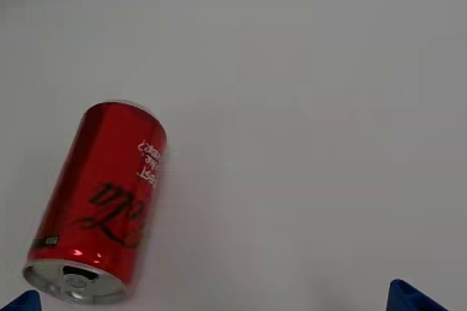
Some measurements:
Would the can go between two walls 9 cm apart?
Yes

Give me a length estimate for the can. (Unit: centimeters)
11.3 cm

From this vantage point, how far off is the can in centimeters?
23.0 cm

